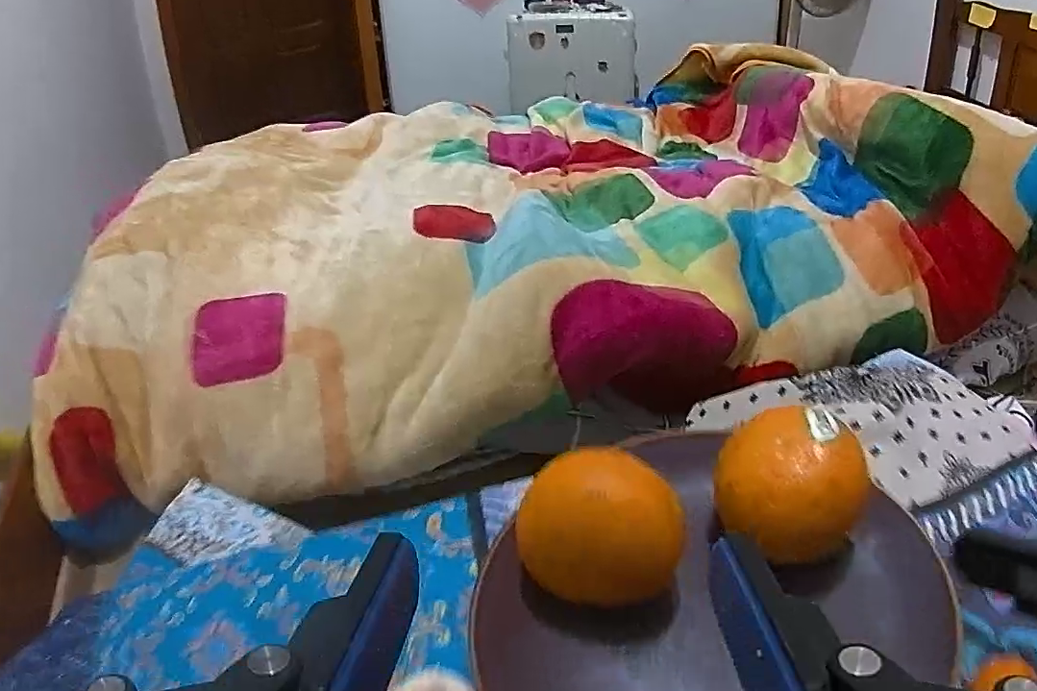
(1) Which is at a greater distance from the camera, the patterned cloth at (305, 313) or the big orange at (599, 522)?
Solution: The patterned cloth.
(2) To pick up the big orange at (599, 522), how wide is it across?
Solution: 6.3 centimetres.
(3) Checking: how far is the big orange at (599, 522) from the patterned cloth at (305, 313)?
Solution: 35.4 centimetres.
